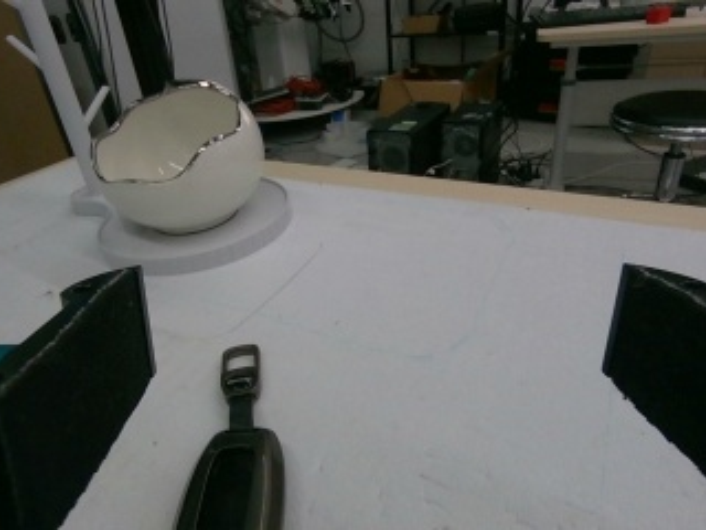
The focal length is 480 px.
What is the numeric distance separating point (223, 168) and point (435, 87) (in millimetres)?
2413

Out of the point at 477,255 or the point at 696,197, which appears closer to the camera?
the point at 477,255

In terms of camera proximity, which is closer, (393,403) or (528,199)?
(393,403)

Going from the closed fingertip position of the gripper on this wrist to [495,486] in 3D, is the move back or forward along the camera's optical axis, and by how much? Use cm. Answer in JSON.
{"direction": "forward", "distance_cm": 7.9}

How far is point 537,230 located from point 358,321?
0.164 meters

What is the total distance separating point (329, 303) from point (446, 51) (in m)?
2.949

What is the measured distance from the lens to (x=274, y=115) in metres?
2.842

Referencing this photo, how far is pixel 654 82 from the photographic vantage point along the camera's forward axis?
220.5cm

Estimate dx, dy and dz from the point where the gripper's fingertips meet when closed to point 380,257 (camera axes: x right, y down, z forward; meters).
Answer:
(0.017, -0.012, 0.239)

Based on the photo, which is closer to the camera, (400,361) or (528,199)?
(400,361)

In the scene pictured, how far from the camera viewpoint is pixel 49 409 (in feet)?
0.201

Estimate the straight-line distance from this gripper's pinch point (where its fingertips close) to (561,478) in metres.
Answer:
0.137

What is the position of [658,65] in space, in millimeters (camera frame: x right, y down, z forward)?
(1347, -883, 2184)

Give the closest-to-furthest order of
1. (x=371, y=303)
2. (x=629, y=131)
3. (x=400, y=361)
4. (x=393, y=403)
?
(x=393, y=403), (x=400, y=361), (x=371, y=303), (x=629, y=131)

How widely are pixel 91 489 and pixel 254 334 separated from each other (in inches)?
4.52

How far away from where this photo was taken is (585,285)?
30.0 cm

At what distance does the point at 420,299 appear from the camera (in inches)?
11.93

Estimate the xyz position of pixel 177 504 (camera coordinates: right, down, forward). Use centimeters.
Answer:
(-7.3, 10.0, 19.5)

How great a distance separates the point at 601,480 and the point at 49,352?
0.201 m

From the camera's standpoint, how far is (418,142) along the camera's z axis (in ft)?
5.448

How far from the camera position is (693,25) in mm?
1123

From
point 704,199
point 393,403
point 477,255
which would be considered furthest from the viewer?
point 704,199

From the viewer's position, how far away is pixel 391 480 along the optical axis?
0.198m

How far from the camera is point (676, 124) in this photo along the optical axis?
1110mm

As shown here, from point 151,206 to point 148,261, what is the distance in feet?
0.137

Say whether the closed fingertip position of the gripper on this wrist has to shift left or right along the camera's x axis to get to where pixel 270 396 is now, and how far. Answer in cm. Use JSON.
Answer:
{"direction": "left", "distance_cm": 4.5}

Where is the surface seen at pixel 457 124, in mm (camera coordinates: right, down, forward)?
(373, -502, 1739)
